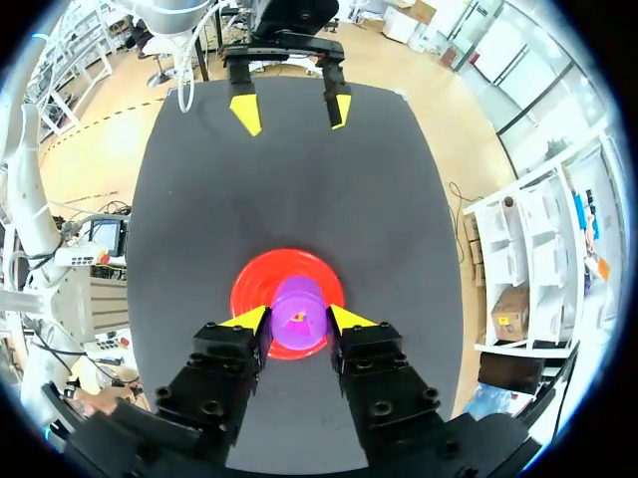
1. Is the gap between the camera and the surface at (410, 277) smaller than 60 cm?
Yes.
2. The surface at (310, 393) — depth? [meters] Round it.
0.28 m.
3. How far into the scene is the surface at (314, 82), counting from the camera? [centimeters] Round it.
43 cm.
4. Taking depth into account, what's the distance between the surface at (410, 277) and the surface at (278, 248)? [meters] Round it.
0.24 m.
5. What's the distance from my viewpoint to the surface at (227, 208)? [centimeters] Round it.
33 cm.
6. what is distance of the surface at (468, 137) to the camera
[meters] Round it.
1.51 m.
